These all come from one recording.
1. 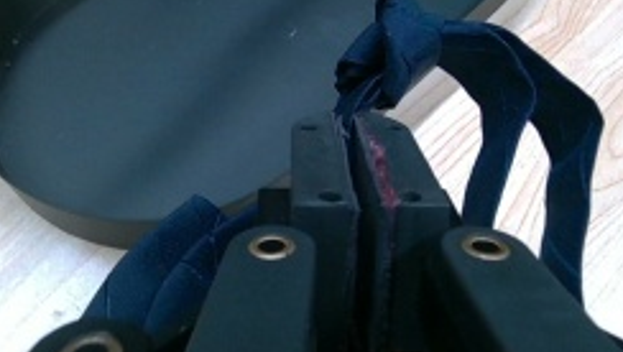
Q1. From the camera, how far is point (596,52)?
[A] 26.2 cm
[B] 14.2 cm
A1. A

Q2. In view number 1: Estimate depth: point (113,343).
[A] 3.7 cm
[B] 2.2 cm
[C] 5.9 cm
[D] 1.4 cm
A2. C

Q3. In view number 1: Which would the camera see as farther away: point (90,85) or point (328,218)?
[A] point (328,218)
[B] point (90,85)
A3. B

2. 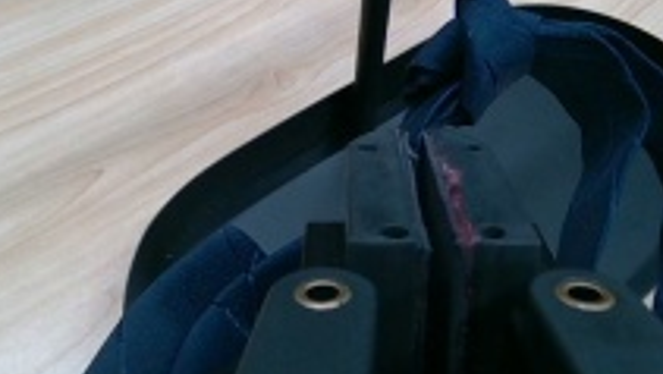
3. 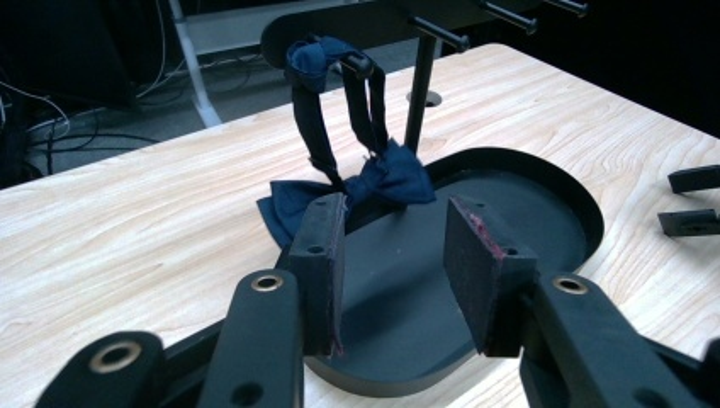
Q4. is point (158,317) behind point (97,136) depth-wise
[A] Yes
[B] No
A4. B

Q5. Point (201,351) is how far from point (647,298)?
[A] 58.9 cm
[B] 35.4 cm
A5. B

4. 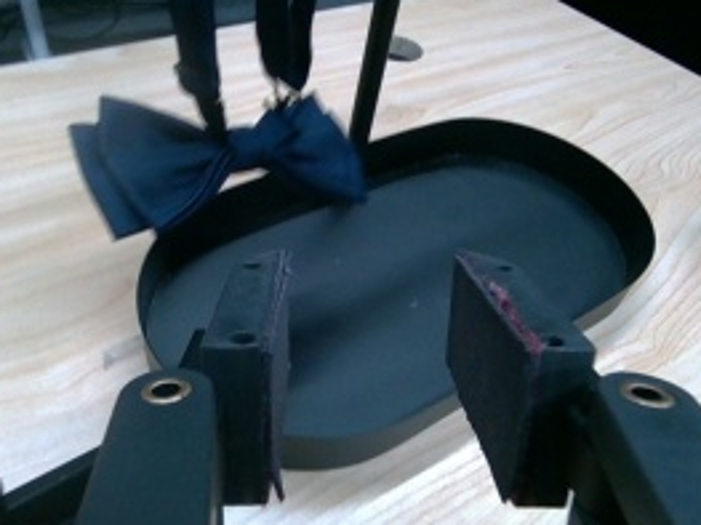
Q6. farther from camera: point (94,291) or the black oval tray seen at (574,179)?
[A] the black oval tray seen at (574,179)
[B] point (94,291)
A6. A

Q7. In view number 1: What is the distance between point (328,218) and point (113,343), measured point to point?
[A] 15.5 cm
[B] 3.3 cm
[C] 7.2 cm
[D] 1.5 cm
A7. B

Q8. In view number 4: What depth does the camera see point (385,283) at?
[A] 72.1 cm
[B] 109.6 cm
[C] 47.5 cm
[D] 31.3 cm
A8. D

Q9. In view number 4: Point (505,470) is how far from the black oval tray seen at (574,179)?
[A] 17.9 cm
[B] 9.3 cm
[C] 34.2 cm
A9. C

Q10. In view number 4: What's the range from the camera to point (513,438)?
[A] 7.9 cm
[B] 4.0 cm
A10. A

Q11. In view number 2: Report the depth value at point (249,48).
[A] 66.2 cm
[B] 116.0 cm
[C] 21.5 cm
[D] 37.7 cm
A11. D

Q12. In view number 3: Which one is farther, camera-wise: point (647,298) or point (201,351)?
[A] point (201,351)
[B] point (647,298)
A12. B

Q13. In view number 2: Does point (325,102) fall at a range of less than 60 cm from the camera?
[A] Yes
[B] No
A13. A

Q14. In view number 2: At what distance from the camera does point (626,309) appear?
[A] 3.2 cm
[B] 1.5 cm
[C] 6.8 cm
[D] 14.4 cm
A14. C

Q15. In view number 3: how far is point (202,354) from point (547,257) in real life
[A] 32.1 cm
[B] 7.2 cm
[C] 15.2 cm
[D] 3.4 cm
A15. A

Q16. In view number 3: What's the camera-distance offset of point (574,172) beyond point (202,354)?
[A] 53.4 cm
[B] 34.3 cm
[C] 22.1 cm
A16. B

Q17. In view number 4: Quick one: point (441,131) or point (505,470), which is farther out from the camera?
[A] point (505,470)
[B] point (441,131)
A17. B

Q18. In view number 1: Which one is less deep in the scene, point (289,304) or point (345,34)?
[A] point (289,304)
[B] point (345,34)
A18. A

